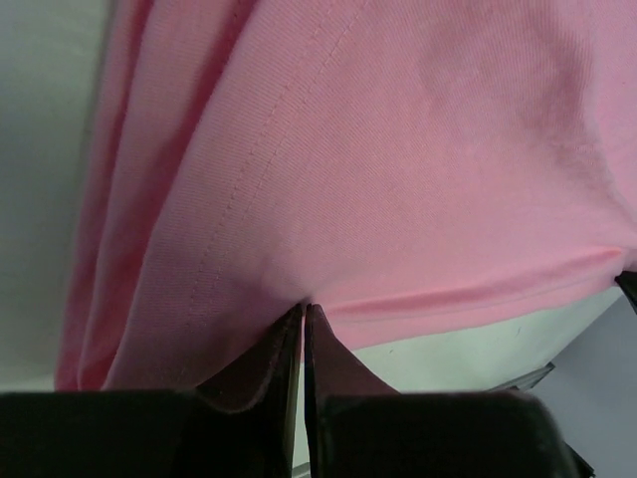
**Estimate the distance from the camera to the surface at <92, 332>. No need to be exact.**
115mm

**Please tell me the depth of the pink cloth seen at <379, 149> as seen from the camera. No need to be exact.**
132mm

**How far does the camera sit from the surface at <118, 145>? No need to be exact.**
90mm

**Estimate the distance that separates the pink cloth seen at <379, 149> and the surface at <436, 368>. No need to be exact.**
249mm

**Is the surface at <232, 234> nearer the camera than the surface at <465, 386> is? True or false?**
True

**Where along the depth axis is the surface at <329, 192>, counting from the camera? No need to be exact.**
131mm

